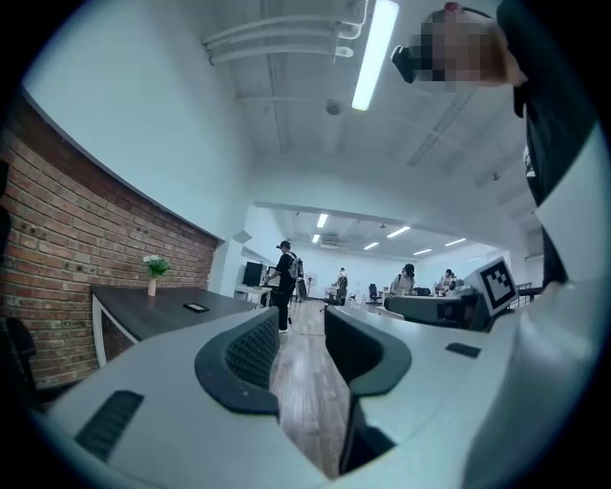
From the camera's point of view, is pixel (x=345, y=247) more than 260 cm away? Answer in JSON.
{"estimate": true}

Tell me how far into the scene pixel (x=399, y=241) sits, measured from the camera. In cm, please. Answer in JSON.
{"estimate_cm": 462.2}

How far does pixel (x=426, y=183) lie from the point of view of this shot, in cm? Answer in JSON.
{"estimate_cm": 229.6}

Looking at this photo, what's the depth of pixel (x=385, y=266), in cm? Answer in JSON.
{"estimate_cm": 498.8}

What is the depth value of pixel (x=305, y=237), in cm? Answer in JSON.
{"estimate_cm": 523.9}

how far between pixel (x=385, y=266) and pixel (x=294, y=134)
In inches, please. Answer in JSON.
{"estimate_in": 203.5}

